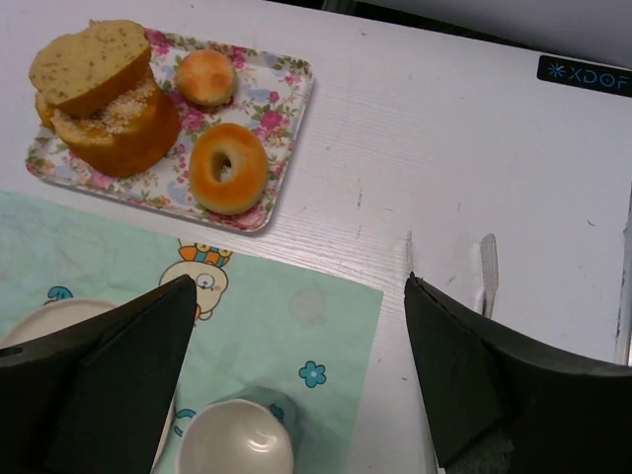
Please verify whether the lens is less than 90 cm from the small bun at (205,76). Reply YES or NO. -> YES
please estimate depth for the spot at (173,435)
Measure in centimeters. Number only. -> 37.4
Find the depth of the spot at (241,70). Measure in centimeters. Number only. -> 46.1
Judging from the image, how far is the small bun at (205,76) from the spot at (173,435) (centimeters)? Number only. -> 37.3
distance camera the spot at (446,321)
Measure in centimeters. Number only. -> 10.3
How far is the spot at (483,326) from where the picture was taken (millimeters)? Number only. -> 96
